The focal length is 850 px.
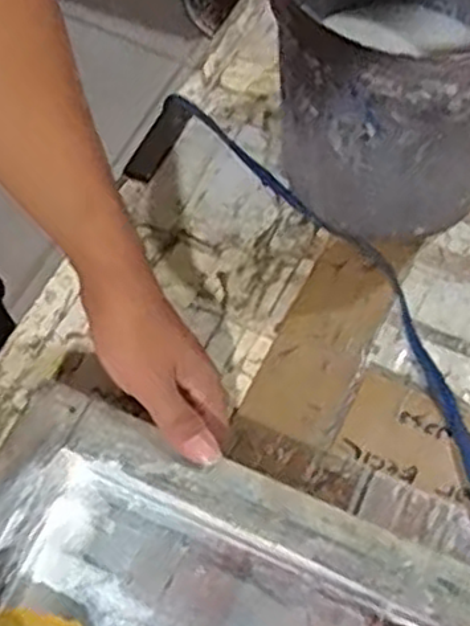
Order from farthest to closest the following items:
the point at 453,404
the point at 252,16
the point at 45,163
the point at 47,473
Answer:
the point at 252,16, the point at 453,404, the point at 47,473, the point at 45,163

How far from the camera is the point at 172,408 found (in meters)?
0.513

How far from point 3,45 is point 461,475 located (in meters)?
0.383

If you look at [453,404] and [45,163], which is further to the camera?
[453,404]

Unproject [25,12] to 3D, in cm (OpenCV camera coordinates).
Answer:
(-9.9, -14.0, 41.8)

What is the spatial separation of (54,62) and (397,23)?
330 millimetres

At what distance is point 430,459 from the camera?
1.884 feet

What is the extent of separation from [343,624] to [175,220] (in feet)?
1.093

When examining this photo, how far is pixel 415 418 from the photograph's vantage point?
1.934ft

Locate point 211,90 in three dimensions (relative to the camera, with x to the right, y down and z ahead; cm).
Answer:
(-2.0, -18.2, 73.5)

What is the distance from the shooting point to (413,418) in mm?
589

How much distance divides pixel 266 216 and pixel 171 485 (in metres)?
0.254

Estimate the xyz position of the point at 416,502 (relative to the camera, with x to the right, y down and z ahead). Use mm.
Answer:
(122, 127, 561)

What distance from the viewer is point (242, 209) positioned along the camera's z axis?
681 mm

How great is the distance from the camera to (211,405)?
21.28 inches

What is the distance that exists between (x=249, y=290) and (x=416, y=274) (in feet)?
0.411

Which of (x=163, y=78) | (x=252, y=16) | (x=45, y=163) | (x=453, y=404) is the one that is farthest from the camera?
(x=163, y=78)

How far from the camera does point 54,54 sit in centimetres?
43.9

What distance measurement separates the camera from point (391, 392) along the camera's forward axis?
0.601 m

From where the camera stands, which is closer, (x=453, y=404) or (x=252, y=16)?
(x=453, y=404)

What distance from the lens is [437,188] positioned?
605 millimetres

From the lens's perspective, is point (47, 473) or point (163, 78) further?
point (163, 78)

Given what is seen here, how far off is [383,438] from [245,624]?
0.531 feet
